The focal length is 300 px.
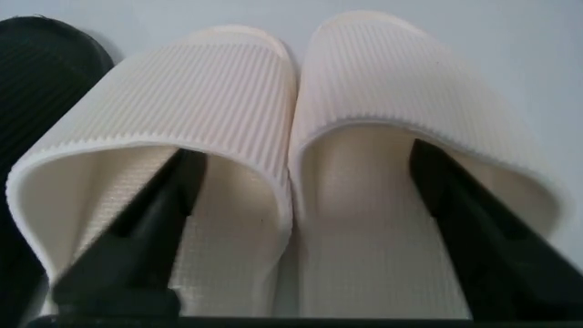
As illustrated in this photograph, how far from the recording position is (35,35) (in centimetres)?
17.2

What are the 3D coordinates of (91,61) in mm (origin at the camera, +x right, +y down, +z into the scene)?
(-114, -59, 170)

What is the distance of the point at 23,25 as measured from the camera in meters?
0.17

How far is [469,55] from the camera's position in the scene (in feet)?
0.62

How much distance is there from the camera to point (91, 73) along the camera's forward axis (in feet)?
0.55

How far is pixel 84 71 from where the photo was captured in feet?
0.56

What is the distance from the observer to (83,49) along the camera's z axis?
171 mm

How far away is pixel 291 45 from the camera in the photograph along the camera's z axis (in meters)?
0.18

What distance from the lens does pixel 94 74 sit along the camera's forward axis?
16.8 cm
